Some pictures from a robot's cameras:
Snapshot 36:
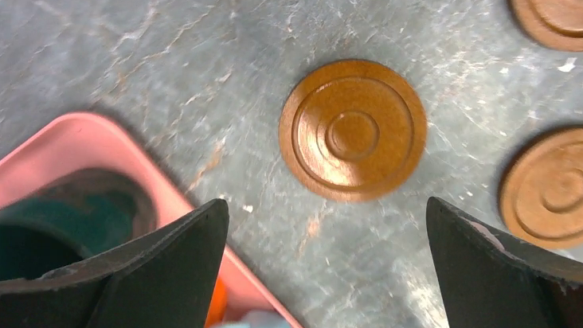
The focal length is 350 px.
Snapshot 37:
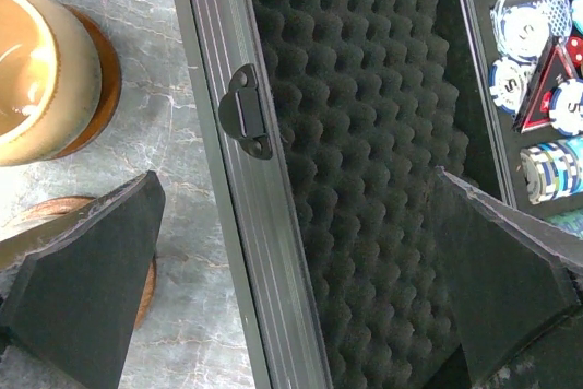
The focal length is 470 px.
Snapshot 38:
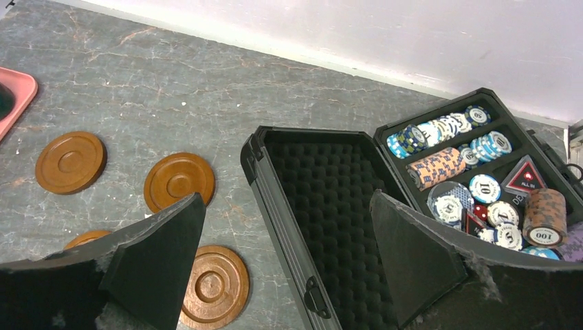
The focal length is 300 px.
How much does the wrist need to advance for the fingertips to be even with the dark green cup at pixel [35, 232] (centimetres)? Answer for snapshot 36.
1.9 centimetres
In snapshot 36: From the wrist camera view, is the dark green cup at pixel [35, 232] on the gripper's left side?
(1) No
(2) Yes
(2) Yes
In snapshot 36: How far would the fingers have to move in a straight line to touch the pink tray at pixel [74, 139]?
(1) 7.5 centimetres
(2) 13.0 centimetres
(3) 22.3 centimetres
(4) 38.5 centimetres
(3) 22.3 centimetres
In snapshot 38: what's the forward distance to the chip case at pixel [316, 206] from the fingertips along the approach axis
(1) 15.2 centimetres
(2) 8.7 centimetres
(2) 8.7 centimetres
